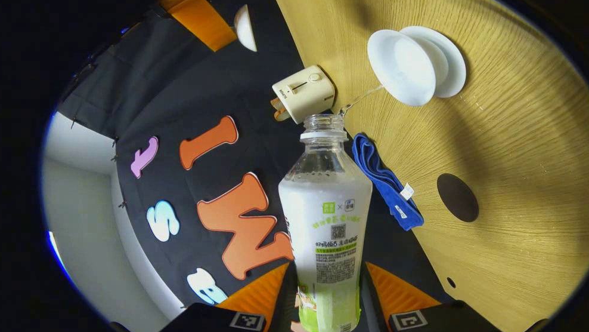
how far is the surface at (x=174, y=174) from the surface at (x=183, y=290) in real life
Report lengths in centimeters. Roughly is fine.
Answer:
59 cm
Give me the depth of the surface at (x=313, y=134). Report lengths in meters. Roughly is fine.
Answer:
0.10 m
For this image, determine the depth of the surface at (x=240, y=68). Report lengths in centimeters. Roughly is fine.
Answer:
61 cm
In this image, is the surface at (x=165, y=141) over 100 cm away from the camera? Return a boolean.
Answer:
false
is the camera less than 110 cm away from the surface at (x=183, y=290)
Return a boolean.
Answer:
true
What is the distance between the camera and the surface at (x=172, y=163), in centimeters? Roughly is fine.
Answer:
69 cm
